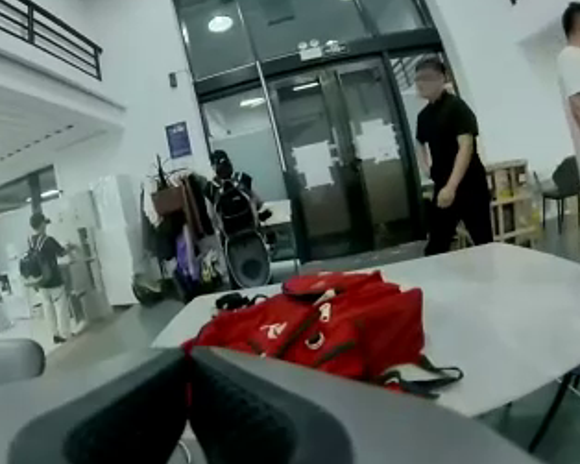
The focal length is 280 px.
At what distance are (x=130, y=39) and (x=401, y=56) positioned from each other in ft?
12.38

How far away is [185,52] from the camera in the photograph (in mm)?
3160

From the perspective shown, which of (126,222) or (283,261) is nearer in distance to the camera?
(126,222)

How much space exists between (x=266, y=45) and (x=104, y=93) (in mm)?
2278

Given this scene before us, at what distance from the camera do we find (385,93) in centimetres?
359.3

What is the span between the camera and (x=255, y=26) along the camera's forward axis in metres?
3.36

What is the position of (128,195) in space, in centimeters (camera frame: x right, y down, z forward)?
(-198.8, -45.9, 306.0)

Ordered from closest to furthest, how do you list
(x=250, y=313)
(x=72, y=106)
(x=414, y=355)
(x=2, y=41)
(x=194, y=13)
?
(x=414, y=355) < (x=250, y=313) < (x=2, y=41) < (x=72, y=106) < (x=194, y=13)

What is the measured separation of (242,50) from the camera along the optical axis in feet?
11.12

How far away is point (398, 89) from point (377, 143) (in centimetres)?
78.4

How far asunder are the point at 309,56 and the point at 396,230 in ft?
8.19

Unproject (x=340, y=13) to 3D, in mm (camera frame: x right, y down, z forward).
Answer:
(913, -2962, 3431)

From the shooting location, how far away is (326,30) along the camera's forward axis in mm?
3443

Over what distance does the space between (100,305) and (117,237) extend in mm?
970

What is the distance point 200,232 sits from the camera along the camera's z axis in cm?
305.0

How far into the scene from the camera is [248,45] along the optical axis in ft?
11.12

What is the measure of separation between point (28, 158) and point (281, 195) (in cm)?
401.9

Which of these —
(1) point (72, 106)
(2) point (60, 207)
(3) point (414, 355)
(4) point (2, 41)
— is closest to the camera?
(3) point (414, 355)

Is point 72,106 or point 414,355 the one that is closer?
point 414,355

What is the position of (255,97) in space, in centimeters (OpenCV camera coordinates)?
(-37.3, -178.4, 349.3)

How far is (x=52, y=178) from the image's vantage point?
330.3cm

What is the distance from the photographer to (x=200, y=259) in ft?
9.96

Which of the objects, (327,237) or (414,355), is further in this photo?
(327,237)
